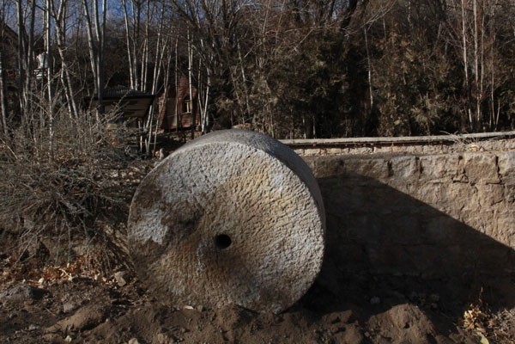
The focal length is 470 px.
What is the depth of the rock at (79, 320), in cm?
269.9
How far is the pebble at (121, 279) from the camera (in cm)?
343.3
